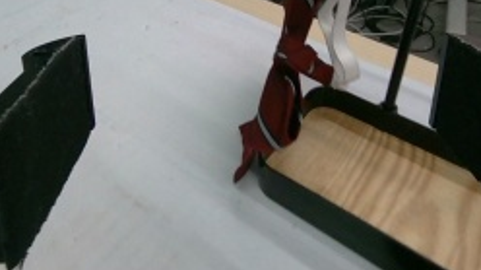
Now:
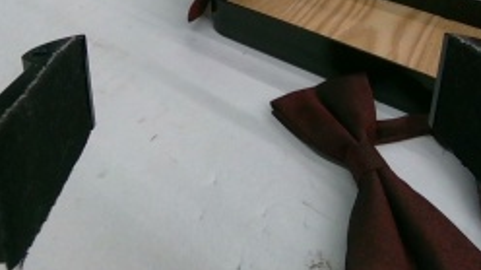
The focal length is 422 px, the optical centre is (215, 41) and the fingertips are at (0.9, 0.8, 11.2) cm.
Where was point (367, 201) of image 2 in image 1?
out of view
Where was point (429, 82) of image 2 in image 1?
out of view
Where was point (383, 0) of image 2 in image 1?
[442, 161]
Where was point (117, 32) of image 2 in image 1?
[158, 186]
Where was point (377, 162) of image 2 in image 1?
out of view
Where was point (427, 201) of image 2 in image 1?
out of view
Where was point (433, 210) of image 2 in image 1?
out of view
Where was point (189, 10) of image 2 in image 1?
[235, 170]
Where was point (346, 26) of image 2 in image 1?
[404, 199]
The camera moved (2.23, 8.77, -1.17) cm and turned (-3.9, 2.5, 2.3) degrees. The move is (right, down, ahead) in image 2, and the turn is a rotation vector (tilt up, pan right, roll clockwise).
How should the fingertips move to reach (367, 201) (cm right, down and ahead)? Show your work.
In image 1: out of view, so can't triangulate
Depth ≈ 17.6 cm
Right of the camera = (x - centre x) * depth / focal length = (367 - 215) * 17.6 / 422 = 6.3 cm
Down from the camera = (y - centre y) * depth / focal length = (201 - 41) * 17.6 / 422 = 6.7 cm
From the fingertips = (right, down, depth) - fingertips = (6.3, 6.7, 17.6) - (0.9, 0.8, 11.2) = (5.4, 5.9, 6.4) cm
Between the fingers? no
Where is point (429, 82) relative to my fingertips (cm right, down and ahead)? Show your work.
In image 1: out of view, so can't triangulate
Depth ≈ 21.8 cm
Right of the camera = (x - centre x) * depth / focal length = (429 - 215) * 21.8 / 422 = 11.1 cm
Down from the camera = (y - centre y) * depth / focal length = (82 - 41) * 21.8 / 422 = 2.1 cm
From the fingertips = (right, down, depth) - fingertips = (11.1, 2.1, 21.8) - (0.9, 0.8, 11.2) = (10.2, 1.3, 10.6) cm
Between the fingers? no
